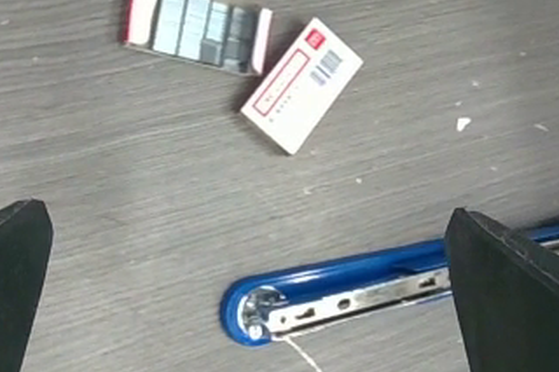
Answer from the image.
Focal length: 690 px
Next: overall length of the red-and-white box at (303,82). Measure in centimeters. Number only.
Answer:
6.9
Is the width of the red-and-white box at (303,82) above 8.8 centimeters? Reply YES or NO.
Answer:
NO.
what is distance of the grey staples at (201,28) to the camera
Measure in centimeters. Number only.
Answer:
36.1
